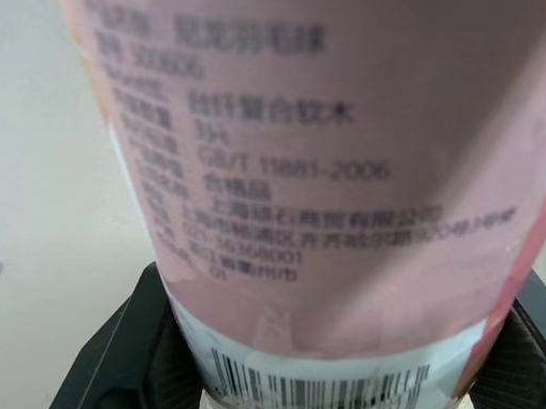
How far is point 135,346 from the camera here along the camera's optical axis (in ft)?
0.21

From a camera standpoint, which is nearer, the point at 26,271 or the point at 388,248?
the point at 388,248

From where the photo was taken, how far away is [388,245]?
4.8 centimetres

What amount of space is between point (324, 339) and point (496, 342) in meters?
0.03

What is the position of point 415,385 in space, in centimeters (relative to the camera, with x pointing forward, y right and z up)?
(5.7, 2.0, -2.5)

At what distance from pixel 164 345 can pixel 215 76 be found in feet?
0.14

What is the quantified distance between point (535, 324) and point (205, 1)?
61 mm

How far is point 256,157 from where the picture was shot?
44mm

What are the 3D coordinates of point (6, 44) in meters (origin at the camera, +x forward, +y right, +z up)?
(0.174, -0.105, 0.064)

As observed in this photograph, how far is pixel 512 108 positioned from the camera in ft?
0.14

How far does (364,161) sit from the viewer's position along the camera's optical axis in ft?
0.14

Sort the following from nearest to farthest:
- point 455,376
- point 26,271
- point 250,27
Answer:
point 250,27 → point 455,376 → point 26,271

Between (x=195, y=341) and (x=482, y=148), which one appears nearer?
(x=482, y=148)

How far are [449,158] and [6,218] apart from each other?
5.92 inches

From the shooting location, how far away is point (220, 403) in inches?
2.75

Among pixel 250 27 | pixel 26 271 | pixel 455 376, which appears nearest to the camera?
pixel 250 27

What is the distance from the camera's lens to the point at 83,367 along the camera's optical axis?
6.2 cm

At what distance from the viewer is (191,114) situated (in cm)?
4.5

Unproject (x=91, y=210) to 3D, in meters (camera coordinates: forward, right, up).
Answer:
(0.144, -0.060, -0.002)

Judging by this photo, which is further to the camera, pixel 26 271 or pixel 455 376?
pixel 26 271

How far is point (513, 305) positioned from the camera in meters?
0.06
